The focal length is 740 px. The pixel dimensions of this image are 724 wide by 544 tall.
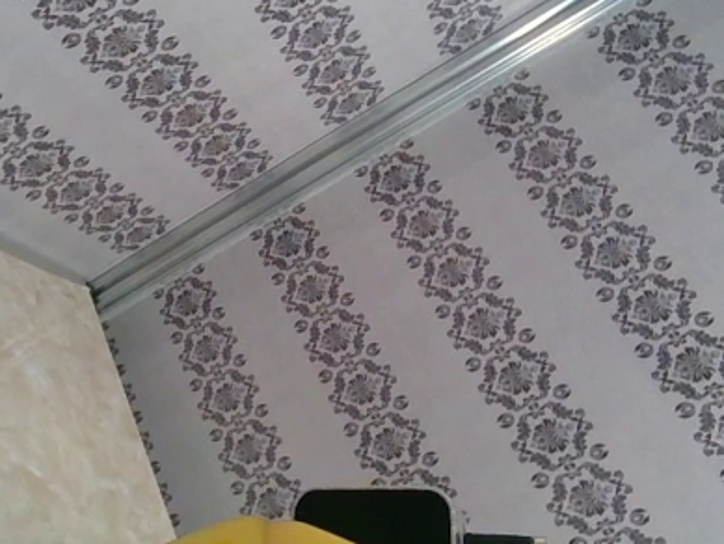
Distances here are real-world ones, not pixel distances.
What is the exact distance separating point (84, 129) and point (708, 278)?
1.861ft

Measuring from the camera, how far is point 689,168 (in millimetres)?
727

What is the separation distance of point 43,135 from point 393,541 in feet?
1.739

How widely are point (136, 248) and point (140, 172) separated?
0.444 ft

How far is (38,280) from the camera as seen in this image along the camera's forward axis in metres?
0.663

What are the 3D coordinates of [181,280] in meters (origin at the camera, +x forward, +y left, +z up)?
(0.828, 0.209, -0.010)

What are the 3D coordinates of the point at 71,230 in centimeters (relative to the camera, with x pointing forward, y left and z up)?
(72.1, 29.7, 4.3)

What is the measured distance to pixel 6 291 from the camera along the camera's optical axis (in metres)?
0.597

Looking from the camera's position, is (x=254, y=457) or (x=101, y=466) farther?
(x=254, y=457)

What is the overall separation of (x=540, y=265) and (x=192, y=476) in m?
0.413

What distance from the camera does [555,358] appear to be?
27.74 inches

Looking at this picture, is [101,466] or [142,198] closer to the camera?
[101,466]

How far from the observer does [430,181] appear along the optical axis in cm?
78.7

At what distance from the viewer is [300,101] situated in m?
0.732

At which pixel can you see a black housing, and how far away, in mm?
(375, 522), 189 mm

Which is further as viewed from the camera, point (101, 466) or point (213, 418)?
point (213, 418)

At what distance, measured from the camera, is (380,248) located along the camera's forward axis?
0.779 meters

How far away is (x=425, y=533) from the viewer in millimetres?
187
